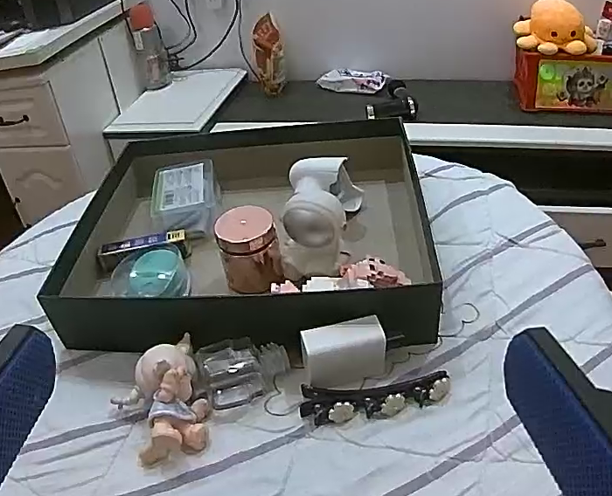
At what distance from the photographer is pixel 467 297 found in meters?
0.380

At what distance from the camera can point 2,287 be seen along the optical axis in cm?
43.4

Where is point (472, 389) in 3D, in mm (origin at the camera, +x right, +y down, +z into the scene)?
(104, 90, 319)

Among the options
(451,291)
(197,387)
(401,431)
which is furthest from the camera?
(451,291)

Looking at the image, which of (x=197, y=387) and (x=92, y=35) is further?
(x=92, y=35)

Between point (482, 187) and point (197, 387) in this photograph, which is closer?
point (197, 387)

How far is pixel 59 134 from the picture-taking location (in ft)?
3.963

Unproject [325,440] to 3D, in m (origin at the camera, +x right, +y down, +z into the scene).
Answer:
(0.012, 0.114, 0.306)

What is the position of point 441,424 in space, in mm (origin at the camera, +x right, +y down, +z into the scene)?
(81, 106, 302)

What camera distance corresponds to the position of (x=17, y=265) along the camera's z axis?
0.462m

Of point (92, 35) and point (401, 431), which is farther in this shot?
point (92, 35)

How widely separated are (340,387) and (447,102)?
1.145 meters

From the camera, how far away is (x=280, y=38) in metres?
1.443

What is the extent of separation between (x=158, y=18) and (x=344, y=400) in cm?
150.6

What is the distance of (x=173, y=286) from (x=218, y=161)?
17.6 cm

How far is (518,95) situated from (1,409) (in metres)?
1.449

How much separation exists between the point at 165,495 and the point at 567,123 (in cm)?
122.5

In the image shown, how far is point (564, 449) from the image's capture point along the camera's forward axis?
3.37 inches

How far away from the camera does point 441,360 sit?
0.341 meters

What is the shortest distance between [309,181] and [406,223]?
9.1 cm

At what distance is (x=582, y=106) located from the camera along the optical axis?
3.937ft

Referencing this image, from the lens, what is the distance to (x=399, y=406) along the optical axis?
1.028 feet

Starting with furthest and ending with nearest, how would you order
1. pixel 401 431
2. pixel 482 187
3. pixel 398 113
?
pixel 398 113 → pixel 482 187 → pixel 401 431
